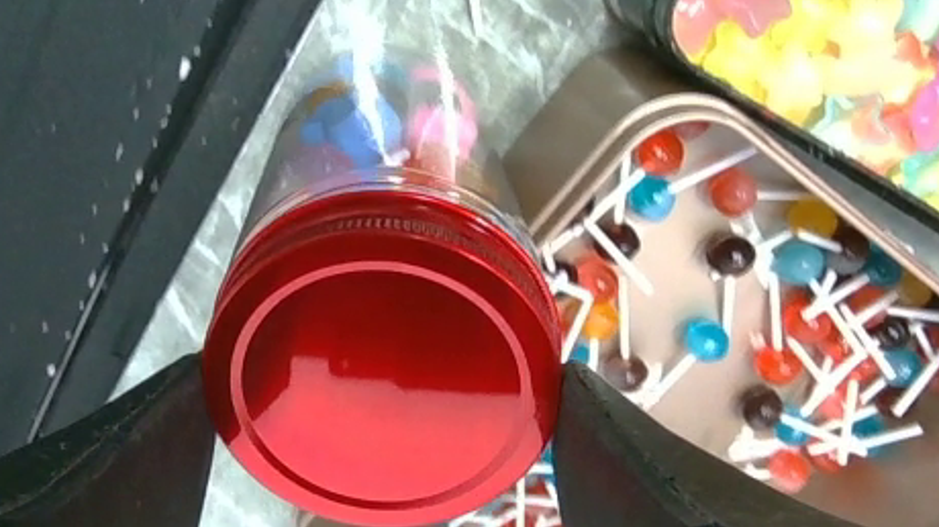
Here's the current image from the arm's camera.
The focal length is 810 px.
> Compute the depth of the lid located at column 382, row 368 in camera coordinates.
133 mm
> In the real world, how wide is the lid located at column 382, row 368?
58 mm
